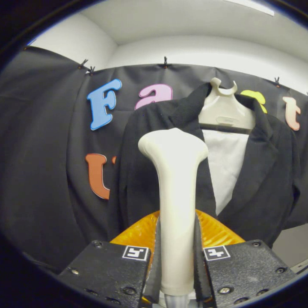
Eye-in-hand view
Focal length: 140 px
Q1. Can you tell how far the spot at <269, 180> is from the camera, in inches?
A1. The depth is 7.0 inches.

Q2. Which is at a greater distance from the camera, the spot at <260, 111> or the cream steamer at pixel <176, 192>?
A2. Looks like the spot at <260, 111>.

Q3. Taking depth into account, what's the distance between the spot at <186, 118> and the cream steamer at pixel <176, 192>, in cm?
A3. It's about 14.8 centimetres.

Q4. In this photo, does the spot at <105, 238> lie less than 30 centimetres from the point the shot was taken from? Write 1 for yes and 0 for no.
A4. 0

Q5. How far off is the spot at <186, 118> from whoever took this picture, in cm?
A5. About 21.1 centimetres from the camera.

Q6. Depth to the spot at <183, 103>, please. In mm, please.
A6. I'd estimate 220 millimetres.

